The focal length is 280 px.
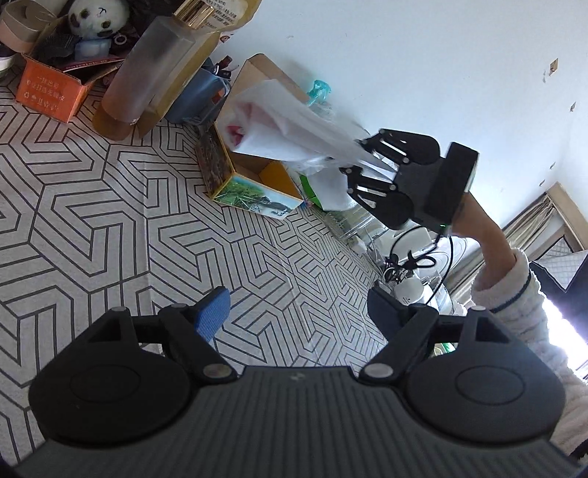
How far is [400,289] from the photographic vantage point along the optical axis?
75.7cm

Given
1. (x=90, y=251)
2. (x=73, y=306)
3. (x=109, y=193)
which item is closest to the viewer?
(x=73, y=306)

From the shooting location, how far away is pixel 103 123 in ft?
0.774

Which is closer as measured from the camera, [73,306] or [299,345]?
[73,306]

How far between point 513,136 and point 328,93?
1.116 m

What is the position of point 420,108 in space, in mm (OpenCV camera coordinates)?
(366, -350, 698)

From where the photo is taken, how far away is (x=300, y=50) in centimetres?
46.8

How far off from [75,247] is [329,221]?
556 millimetres

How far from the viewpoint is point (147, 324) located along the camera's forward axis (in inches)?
3.35

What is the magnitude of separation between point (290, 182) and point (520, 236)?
2.992m

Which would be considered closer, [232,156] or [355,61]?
[232,156]

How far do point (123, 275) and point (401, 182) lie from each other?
0.298m

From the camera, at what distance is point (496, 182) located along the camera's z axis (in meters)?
1.342

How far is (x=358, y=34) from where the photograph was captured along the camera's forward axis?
46.8cm

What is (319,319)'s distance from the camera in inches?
14.96

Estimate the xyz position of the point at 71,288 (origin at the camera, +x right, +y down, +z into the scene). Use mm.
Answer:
(-160, 44, 143)

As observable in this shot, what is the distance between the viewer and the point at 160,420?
1.60 inches

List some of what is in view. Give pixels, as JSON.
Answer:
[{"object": "orange cardboard box", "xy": [50, 92]}]
